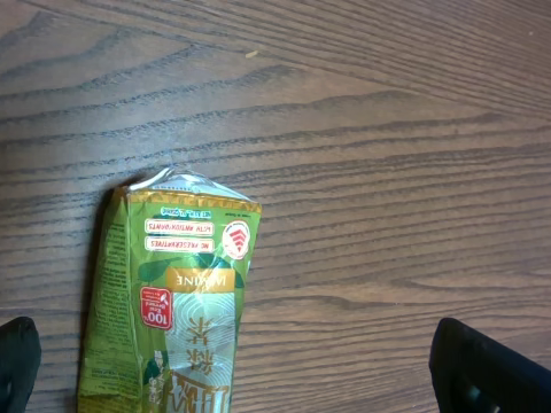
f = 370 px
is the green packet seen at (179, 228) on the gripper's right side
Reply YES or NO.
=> NO
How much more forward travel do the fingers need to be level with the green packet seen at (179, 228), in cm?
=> Approximately 4.3 centimeters
